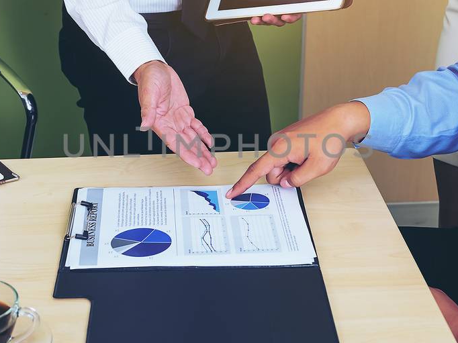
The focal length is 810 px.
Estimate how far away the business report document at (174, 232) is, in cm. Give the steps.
Edges: (67, 230), (309, 229)
Real size ≈ 38.3 cm
Apparent size = √((309 − 67)² + (230 − 229)²) = 242 px
Distance = focal length × real size / apparent size = 810 × 38.3 / 242 = 128.2 cm
